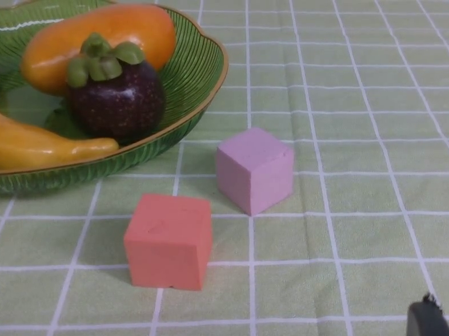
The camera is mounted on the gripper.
With the camera looking straight north, which compass direction, west or east, leads from the coral cube @ column 168, row 241 toward the pink cube @ column 255, row 169?
east

If a gripper meant to grasp the rightmost of the coral cube @ column 168, row 241 or the pink cube @ column 255, row 169 in the image slipped onto the other one, which did it end up grasping?
the coral cube

